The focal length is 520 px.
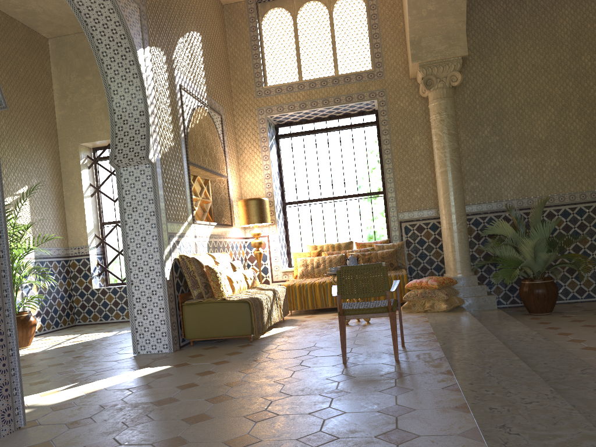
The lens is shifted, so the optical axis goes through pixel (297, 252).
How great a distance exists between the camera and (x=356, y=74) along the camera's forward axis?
12731 mm

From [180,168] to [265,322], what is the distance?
127 inches

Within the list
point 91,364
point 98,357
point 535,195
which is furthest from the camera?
point 535,195

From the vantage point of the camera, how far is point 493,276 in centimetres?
1089

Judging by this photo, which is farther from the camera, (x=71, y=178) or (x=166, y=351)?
(x=71, y=178)

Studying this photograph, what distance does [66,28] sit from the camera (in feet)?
45.1

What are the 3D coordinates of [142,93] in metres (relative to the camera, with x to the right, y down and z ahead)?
(-2.51, -2.56, 8.33)

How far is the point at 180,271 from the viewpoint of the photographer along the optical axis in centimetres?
905

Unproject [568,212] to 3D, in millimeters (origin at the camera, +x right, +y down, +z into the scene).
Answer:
(6264, -915, 11915)

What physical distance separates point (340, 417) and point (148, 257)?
5112 millimetres

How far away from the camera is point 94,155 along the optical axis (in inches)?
579

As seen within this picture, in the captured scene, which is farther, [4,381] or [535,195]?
[535,195]

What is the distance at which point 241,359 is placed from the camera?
7.26 metres

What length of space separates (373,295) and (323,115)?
27.5 feet

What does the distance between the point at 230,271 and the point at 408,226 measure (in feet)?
16.0

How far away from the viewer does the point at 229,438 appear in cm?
413

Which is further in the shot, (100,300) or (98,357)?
(100,300)

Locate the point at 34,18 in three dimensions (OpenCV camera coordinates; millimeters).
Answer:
(-6683, -5924, 13049)

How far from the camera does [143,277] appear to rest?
8462 millimetres

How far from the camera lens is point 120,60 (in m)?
8.22

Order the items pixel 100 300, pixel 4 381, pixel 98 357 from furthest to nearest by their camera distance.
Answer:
pixel 100 300 → pixel 98 357 → pixel 4 381

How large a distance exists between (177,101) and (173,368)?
16.8 feet

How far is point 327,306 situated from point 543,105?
22.5 feet
